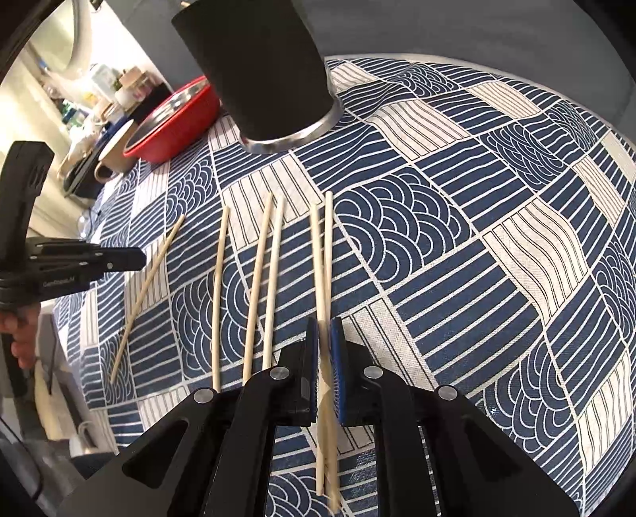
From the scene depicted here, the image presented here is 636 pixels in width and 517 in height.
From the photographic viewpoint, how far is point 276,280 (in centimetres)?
15.6

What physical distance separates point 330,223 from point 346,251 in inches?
0.94

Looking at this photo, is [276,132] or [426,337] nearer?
[426,337]

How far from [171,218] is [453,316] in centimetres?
26.1

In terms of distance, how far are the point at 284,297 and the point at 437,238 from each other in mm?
102

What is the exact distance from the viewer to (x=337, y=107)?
0.207 m

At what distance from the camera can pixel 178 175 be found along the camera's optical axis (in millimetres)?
255

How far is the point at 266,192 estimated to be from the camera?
0.190 m

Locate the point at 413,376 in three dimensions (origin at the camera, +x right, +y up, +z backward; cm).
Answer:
(5.0, -5.8, -11.2)

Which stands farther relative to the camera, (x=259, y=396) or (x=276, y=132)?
(x=276, y=132)

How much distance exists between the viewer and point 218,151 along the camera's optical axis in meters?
0.243

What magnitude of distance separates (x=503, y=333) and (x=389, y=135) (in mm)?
174

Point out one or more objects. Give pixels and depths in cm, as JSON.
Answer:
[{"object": "patterned tablecloth", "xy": [477, 238], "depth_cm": 13.0}, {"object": "black tumbler", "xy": [262, 67], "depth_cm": 13.8}]

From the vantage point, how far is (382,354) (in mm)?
121

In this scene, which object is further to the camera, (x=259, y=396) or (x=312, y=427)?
(x=312, y=427)

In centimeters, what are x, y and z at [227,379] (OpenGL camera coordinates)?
(-5.7, -7.4, -13.8)

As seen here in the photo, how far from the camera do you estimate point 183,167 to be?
10.21 inches

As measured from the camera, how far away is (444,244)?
0.442 feet
